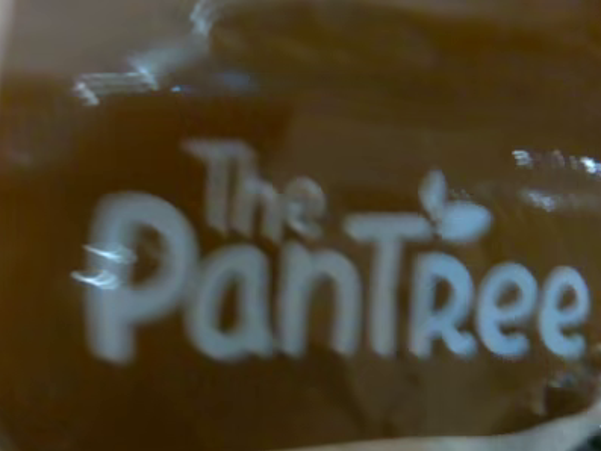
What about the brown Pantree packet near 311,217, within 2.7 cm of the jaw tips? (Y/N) N
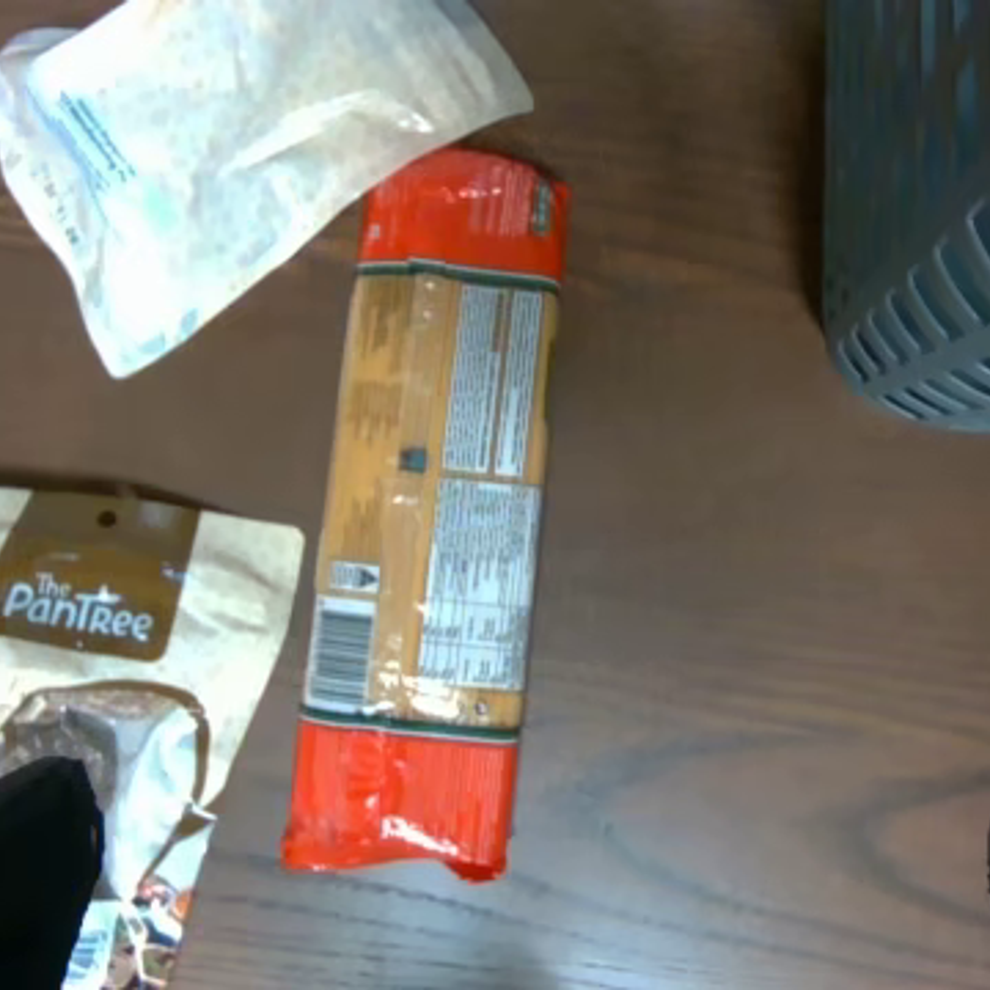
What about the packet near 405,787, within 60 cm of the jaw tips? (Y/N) Y
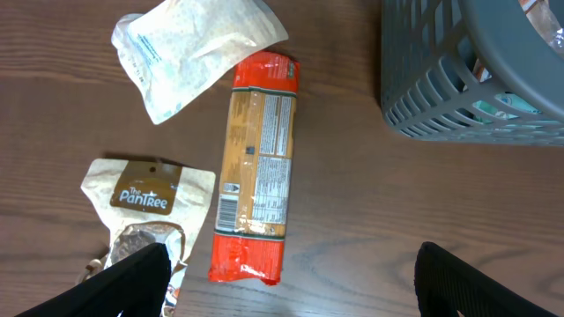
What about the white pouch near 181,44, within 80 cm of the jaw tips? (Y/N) Y
